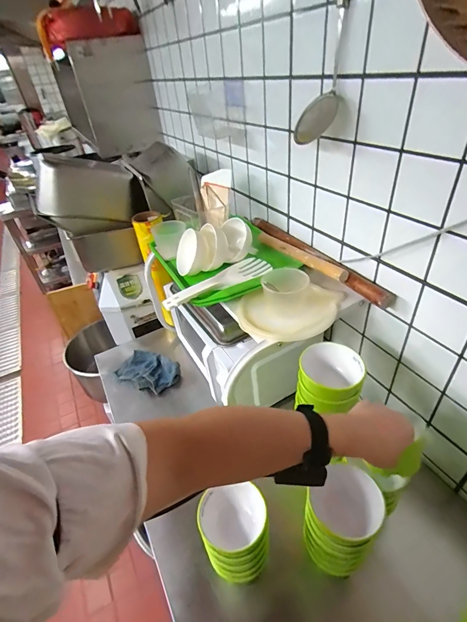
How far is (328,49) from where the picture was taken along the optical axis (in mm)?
592

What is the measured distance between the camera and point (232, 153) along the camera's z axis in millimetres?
1014

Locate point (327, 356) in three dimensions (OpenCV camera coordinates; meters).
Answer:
(0.175, 0.084, 0.613)

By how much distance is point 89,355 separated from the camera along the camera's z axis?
5.296ft

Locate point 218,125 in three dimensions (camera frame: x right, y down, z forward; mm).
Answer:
(-45, -543, 956)

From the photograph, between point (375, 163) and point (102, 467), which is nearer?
point (102, 467)

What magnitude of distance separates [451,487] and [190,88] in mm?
1362

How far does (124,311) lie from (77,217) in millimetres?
361

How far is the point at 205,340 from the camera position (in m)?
0.81

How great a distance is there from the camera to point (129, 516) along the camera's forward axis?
0.892ft

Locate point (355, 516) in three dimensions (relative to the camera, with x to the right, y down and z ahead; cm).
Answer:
(18.7, 31.5, 50.2)

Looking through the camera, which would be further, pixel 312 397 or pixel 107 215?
pixel 107 215

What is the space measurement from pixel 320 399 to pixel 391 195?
383mm

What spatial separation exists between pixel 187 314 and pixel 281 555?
1.786ft

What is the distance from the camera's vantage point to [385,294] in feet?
2.08

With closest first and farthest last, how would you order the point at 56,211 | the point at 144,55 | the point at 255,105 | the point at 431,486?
the point at 431,486
the point at 255,105
the point at 56,211
the point at 144,55

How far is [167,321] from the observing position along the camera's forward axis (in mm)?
1165

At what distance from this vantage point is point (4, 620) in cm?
20.2

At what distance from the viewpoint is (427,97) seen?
0.49 meters

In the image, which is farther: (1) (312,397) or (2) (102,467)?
(1) (312,397)

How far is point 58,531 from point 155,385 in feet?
2.57

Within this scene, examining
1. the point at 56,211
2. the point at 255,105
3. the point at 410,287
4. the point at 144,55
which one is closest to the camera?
the point at 410,287

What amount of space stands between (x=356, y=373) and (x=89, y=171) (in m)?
1.04
